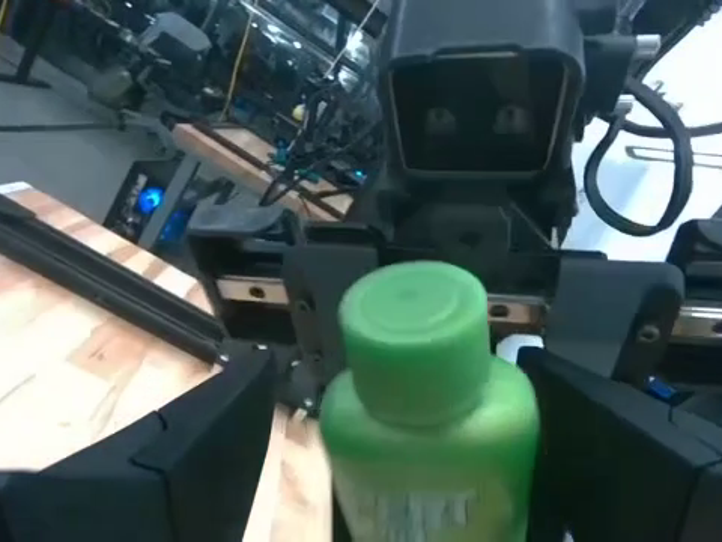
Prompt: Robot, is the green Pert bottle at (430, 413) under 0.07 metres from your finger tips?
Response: yes

